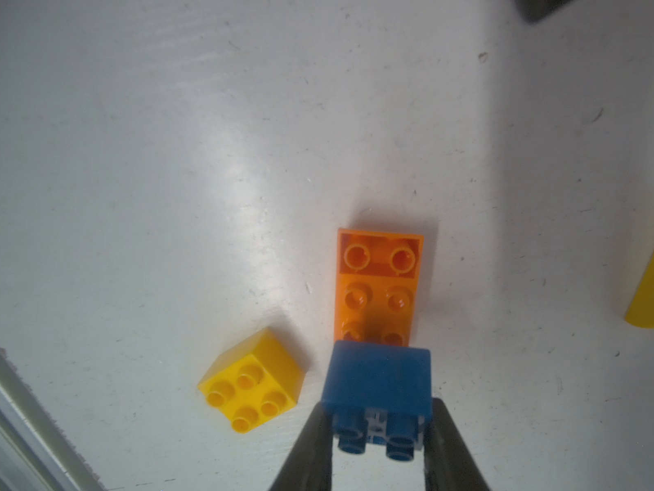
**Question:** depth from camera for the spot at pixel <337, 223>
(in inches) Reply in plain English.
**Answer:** The distance from the camera to the spot at pixel <337, 223> comes out to 5 inches.

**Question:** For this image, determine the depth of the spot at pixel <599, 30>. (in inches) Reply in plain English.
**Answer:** The distance between the lens and the spot at pixel <599, 30> is 4 inches.

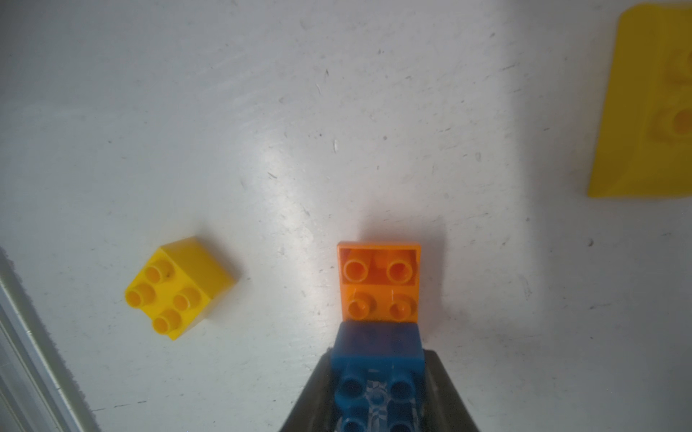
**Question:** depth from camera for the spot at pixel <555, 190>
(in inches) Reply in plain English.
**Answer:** The distance from the camera to the spot at pixel <555, 190> comes out to 4 inches.

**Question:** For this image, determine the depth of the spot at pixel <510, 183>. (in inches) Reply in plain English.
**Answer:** The distance between the lens and the spot at pixel <510, 183> is 4 inches.

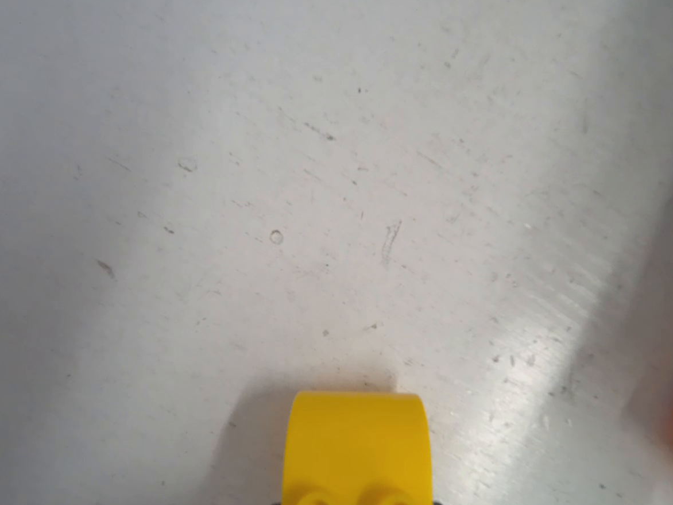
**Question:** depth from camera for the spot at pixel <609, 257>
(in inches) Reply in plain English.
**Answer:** The distance from the camera to the spot at pixel <609, 257> comes out to 4 inches.

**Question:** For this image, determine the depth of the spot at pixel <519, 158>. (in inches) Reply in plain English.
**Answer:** The distance between the lens and the spot at pixel <519, 158> is 4 inches.

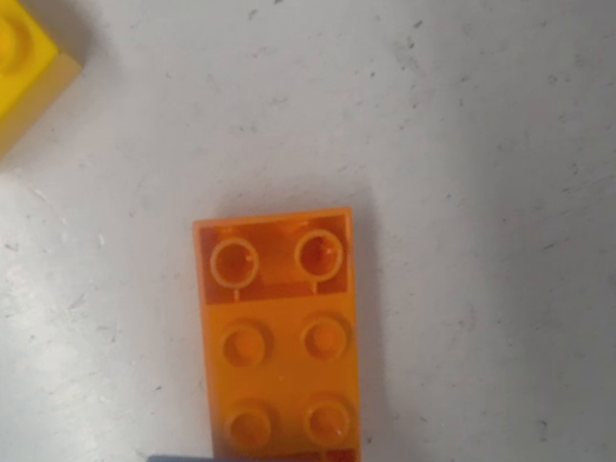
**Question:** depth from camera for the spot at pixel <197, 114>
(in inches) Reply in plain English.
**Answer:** The distance from the camera to the spot at pixel <197, 114> comes out to 5 inches.

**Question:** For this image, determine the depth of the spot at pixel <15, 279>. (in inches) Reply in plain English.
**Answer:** The distance between the lens and the spot at pixel <15, 279> is 4 inches.

